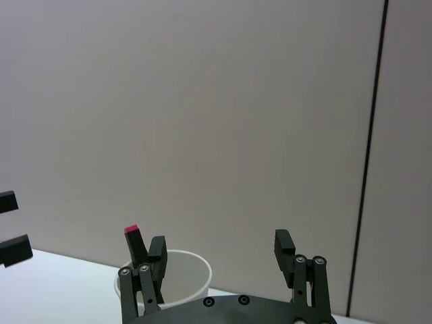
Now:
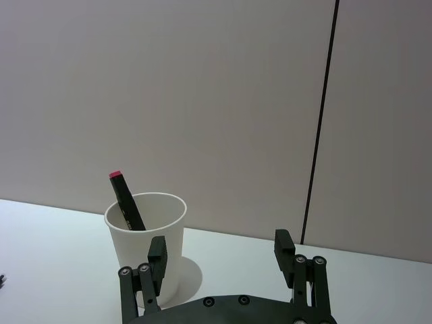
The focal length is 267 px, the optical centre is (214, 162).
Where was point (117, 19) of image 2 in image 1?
[144, 63]
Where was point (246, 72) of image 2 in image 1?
[278, 116]
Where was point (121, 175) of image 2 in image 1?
[137, 229]
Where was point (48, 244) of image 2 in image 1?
[52, 302]
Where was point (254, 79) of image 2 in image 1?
[288, 124]
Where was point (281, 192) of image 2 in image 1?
[319, 251]
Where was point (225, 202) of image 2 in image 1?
[253, 260]
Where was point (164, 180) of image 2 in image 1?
[184, 232]
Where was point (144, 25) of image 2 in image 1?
[171, 70]
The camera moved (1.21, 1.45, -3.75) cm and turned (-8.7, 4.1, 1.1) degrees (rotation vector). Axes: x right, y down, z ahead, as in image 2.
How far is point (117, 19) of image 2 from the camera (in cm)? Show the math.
Same point in image 1: (144, 63)
Lens distortion: small
With the camera's turn undone = (144, 63) rotated by (8.7, -4.1, -1.1) degrees = (115, 12)
Shift in y = 12 - 19 = -7 px, too small to triangulate
Estimated depth ≈ 36.3 cm
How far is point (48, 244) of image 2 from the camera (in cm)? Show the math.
Same point in image 1: (52, 302)
Lens distortion: small
With the camera's turn undone = (52, 302) rotated by (8.7, -4.1, -1.1) degrees = (39, 262)
Shift in y = 262 - 244 = 18 px
Pixels from centre = 262 - 162 = 100 px
Depth = (focal length * move down - pixels from centre * move ahead) / shift = (267 * 1.45 - 100 * (-3.75)) / 18 = (387.15 - (-375)) / 18 = 762.15 / 18 = 42.3 cm
